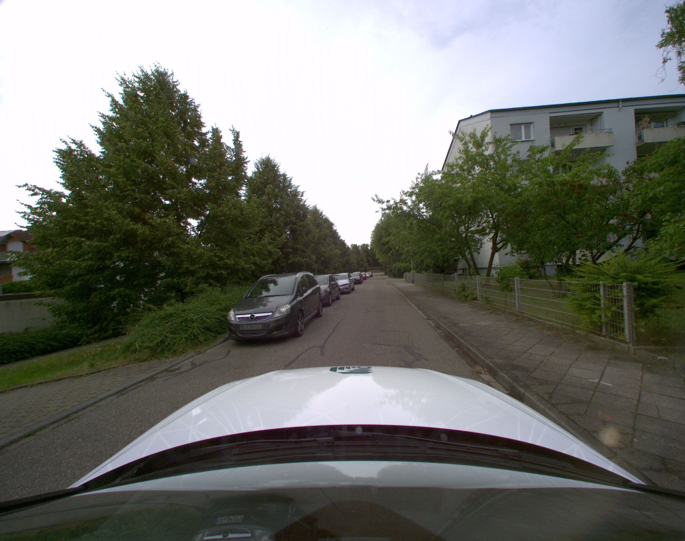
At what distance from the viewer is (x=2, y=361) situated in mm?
9303

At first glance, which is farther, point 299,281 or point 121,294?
point 121,294

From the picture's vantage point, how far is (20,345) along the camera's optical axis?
9804 mm

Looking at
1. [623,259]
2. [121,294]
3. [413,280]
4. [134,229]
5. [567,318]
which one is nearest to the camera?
[623,259]

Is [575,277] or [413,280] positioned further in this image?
[413,280]

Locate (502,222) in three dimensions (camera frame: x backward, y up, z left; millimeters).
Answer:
(-9694, 1747, -5865)

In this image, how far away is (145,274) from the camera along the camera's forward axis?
10.3m

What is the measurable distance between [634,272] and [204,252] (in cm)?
1018

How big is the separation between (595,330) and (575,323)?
1.18 ft

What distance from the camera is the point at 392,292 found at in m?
17.3

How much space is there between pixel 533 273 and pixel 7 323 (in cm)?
2678

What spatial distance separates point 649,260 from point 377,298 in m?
10.1

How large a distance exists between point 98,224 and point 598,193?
561 inches

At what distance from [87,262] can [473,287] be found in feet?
40.9

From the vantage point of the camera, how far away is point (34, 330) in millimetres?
11116

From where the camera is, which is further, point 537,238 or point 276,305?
point 537,238

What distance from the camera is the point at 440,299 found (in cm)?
1093

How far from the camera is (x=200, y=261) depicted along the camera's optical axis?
27.8ft

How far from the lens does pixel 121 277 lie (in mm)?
8987

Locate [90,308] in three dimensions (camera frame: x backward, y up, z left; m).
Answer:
(-8.98, -1.38, 9.01)

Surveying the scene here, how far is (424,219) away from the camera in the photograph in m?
13.5

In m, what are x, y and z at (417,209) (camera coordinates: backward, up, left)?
(-12.56, 2.86, -3.46)

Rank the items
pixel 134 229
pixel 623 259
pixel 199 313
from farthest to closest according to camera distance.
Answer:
1. pixel 134 229
2. pixel 199 313
3. pixel 623 259
